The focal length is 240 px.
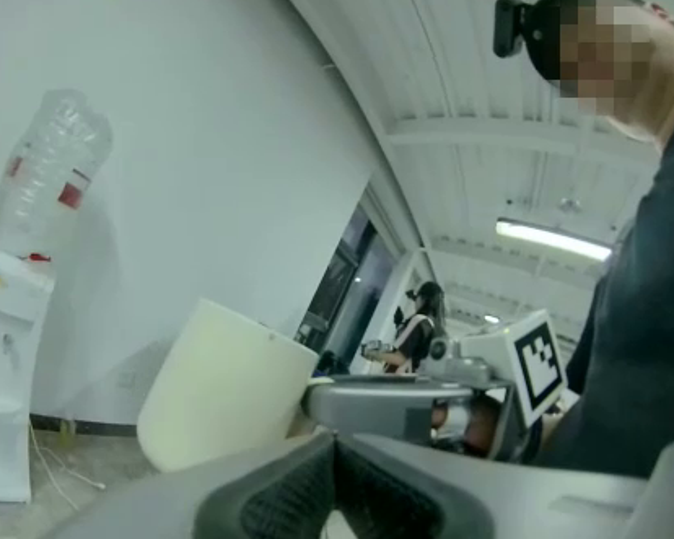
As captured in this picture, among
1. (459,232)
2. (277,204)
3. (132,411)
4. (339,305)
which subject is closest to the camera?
(132,411)

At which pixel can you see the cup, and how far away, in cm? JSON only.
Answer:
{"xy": [220, 391], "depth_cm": 10.0}

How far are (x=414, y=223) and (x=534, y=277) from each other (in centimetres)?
201.4

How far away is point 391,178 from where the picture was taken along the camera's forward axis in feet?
9.307

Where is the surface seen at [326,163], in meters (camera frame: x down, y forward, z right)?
(-0.848, 1.943, -0.078)

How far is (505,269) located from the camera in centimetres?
344.7

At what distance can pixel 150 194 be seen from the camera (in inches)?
38.21

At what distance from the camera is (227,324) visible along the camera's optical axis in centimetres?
11.1

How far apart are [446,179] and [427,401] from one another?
3.084m

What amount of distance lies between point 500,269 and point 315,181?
3.213 meters

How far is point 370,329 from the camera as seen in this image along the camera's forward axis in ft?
11.870

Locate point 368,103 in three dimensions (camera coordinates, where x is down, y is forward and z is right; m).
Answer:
(-1.416, 1.955, 0.274)

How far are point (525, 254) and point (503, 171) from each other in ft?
5.159

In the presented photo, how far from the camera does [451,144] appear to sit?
7.450 ft

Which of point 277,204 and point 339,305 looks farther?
point 339,305

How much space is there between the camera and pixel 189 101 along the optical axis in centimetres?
102.9

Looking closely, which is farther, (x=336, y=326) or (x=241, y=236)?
(x=336, y=326)

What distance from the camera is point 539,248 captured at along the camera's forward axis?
2.888m
